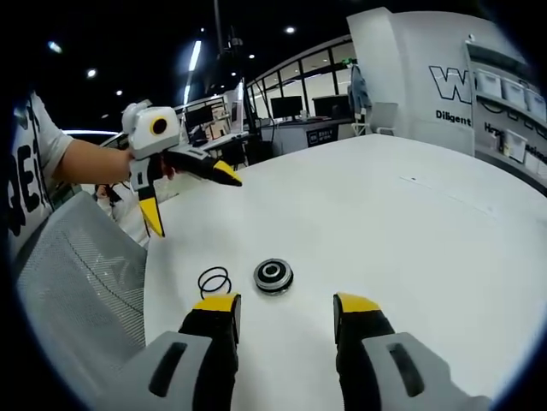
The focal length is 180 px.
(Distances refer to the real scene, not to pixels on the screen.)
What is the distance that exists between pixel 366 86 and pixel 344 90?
1.079 metres

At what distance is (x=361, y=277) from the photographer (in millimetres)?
179

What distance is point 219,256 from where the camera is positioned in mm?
252

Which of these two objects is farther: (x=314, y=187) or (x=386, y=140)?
(x=386, y=140)

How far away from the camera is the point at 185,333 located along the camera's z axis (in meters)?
0.059

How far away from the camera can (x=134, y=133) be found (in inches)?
6.39

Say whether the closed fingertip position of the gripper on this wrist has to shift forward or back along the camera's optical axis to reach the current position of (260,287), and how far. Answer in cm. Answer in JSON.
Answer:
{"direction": "forward", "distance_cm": 5.4}

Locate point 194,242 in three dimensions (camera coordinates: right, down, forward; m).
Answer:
(-0.154, 0.057, 0.291)

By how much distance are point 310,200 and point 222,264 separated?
201 mm

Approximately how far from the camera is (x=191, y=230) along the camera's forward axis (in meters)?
0.327

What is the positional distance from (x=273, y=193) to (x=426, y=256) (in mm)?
330

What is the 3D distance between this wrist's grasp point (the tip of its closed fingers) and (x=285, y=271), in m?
0.062

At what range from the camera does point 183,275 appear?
22.4 centimetres

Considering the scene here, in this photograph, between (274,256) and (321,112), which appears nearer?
(274,256)

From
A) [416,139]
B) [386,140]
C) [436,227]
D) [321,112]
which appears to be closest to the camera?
[436,227]

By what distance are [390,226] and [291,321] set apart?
19.6cm

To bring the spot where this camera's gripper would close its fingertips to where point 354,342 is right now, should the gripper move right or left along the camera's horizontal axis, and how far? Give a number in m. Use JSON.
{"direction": "right", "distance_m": 0.024}

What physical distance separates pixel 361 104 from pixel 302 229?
2.284m

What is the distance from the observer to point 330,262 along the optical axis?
208 millimetres

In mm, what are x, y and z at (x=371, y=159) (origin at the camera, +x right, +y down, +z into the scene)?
(286, -161, 511)

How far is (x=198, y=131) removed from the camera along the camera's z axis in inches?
108.20

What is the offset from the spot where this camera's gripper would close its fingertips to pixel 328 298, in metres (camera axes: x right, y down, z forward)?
(0.044, 0.028, 0.041)

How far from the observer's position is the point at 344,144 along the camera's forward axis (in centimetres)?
74.1

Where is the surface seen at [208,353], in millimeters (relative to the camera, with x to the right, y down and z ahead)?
(-29, 55, 50)

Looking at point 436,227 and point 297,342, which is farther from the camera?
point 436,227

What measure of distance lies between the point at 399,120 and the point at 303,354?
2356 millimetres

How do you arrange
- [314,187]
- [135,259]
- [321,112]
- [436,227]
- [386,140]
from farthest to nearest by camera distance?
[321,112], [386,140], [314,187], [135,259], [436,227]
